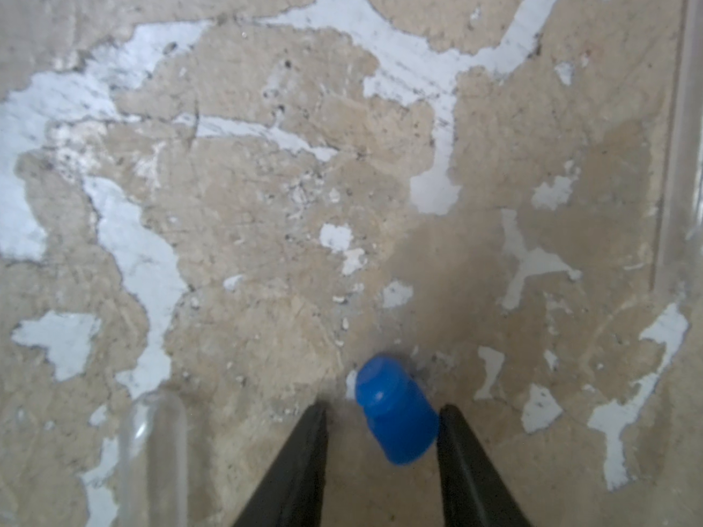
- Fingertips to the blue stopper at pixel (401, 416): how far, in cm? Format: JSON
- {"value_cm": 1.3}
